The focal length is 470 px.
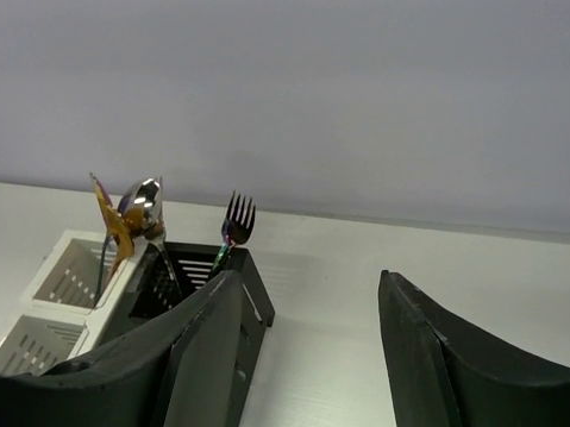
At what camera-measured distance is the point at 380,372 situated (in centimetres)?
48.1

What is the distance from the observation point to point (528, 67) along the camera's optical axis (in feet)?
1.334

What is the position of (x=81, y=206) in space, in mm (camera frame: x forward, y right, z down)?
(731, -311, -11)

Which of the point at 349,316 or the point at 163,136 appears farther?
the point at 163,136

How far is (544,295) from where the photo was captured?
19.71 inches

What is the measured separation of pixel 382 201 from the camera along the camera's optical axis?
0.597 metres

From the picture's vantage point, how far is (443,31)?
40.5cm

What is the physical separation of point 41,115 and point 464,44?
55.2 cm

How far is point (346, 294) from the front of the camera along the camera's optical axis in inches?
21.61

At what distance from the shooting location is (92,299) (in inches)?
20.99

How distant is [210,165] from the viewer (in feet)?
2.103

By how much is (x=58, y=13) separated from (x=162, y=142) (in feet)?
0.611

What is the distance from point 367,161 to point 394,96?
0.099 meters

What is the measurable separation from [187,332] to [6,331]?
43.1 cm

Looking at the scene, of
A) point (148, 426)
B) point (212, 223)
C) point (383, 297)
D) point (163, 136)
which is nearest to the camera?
point (148, 426)

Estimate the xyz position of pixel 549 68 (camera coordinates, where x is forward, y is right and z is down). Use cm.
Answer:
(40.2, 23.4, -12.9)

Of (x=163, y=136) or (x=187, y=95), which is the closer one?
(x=187, y=95)

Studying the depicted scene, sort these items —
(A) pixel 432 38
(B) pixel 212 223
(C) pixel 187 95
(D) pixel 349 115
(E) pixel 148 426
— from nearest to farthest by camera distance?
(E) pixel 148 426
(A) pixel 432 38
(D) pixel 349 115
(C) pixel 187 95
(B) pixel 212 223

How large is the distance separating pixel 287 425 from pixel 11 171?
2.044ft

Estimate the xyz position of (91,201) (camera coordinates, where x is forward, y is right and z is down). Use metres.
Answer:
(0.736, -0.298, -0.018)

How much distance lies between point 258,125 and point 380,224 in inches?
7.86

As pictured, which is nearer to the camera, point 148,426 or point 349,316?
point 148,426

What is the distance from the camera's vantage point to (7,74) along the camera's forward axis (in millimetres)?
608
